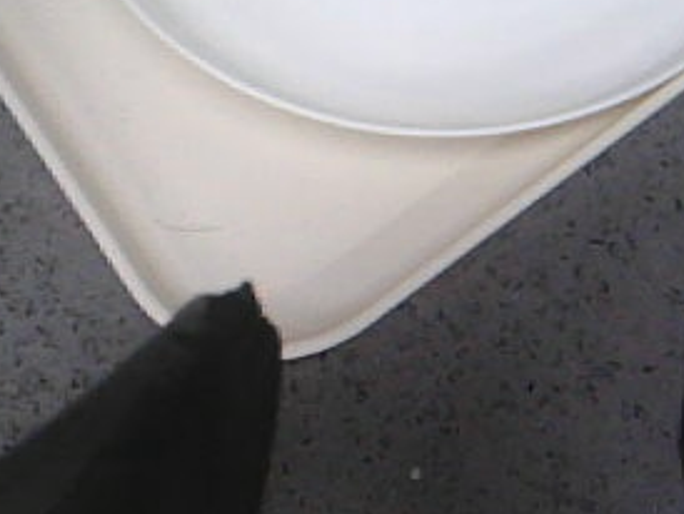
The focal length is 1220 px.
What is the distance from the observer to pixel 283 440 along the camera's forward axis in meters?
0.26

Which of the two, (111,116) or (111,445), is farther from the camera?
(111,116)

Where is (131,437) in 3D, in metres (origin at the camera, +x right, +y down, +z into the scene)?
(-0.015, 0.013, 0.093)

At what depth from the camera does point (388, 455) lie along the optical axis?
260mm

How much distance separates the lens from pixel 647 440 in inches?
10.01

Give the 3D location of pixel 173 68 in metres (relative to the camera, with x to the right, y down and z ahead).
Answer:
(-0.039, -0.044, 0.287)

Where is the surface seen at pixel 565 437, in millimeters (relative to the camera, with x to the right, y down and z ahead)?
(46, 37, 256)

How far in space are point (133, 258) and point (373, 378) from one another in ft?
0.19

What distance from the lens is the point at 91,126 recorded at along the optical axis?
28.5cm

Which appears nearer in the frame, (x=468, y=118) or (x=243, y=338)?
(x=243, y=338)

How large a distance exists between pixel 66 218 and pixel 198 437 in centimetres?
18.3

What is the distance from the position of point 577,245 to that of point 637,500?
5.4 cm

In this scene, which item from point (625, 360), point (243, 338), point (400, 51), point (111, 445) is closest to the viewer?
point (111, 445)

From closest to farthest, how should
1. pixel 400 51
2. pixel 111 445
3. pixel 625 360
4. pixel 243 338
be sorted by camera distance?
pixel 111 445 < pixel 243 338 < pixel 625 360 < pixel 400 51

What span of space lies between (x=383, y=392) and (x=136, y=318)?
0.184ft

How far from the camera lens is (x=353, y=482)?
0.849 ft

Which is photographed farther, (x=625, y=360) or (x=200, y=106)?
(x=200, y=106)

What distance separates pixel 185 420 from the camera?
0.341 ft

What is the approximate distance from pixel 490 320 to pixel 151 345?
16.1 cm

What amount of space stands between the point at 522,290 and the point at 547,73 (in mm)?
50

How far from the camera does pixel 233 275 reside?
0.894ft

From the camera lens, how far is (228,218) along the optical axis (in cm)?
27.6

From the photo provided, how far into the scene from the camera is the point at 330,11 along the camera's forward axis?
11.20 inches
